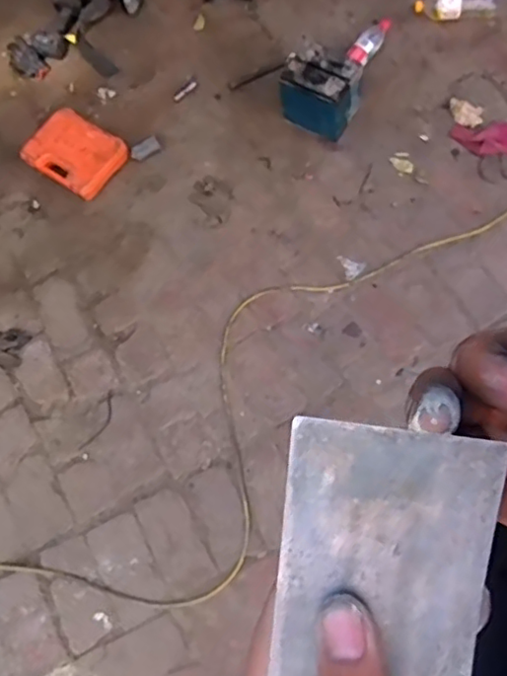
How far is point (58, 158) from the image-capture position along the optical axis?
66.67 inches

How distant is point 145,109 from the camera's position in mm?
1773

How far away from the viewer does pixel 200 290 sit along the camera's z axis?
1587 mm

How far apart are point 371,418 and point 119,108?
1.124 metres

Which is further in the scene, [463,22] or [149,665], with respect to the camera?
[463,22]

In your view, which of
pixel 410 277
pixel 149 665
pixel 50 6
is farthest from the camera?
pixel 50 6

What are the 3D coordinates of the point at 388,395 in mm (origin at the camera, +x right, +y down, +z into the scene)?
(332, 141, 1477)

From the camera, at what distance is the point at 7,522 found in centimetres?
145.5

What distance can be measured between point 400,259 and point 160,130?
2.534ft

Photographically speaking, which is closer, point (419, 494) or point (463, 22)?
point (419, 494)

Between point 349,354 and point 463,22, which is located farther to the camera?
point 463,22

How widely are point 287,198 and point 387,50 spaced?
0.549 meters

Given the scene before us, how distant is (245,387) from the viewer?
150.8 cm

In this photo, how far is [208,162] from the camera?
1.706 metres

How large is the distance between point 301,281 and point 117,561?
79.5 cm

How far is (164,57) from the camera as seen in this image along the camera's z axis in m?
1.808

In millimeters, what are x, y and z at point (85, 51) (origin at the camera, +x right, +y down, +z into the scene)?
(-492, -845, 1862)

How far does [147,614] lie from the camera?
4.525ft

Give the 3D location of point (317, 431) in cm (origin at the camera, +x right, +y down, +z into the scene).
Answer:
(2.2, 3.2, 20.8)

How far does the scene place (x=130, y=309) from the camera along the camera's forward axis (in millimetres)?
1604

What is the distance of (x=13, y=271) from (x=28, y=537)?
678 mm

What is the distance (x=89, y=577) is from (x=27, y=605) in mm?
143

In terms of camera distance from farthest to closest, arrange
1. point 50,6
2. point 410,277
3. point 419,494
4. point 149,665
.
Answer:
1. point 50,6
2. point 410,277
3. point 149,665
4. point 419,494
